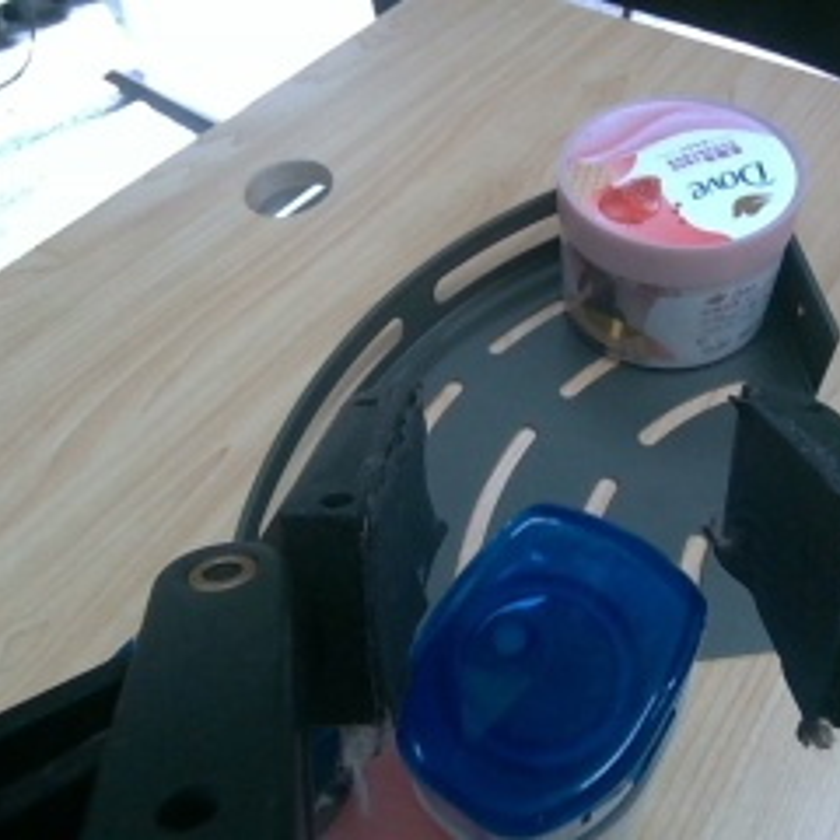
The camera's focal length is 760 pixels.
<question>teleop here, will the pink-lidded tub at (677, 169) fit between the pads at 50 mm open? (Y/N)</question>
<answer>N</answer>
<question>Checking: how far is the pink-lidded tub at (677, 169) from my camera right now? In mm, please.</question>
<answer>Around 295 mm.</answer>
